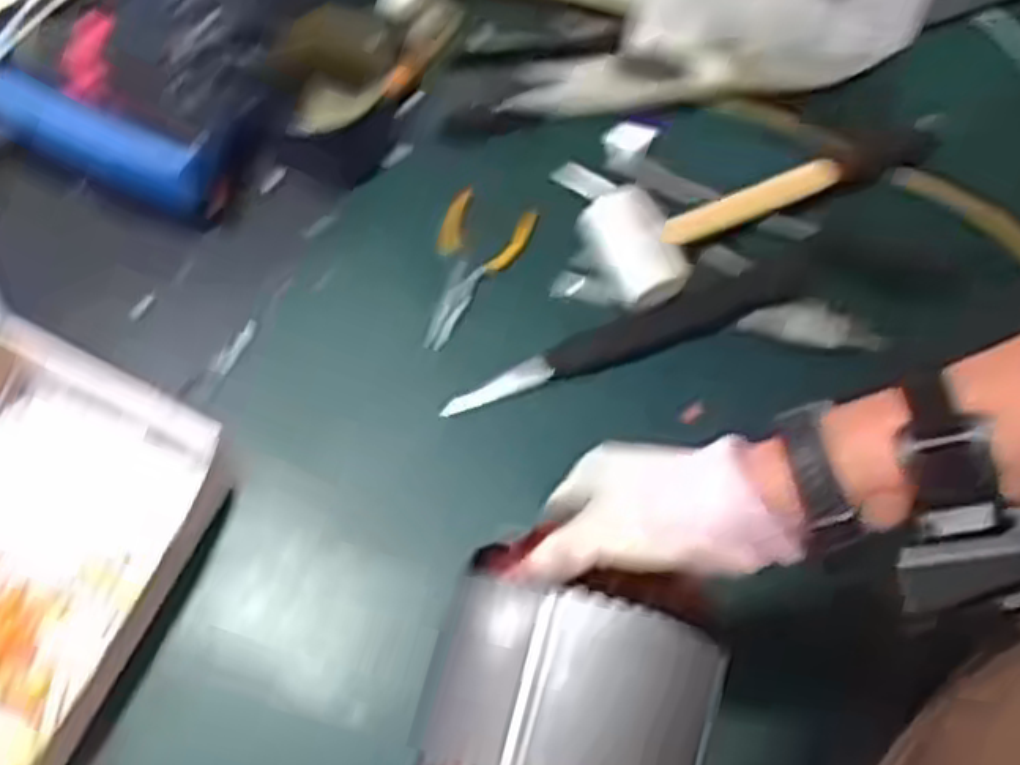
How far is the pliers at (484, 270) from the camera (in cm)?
78.8
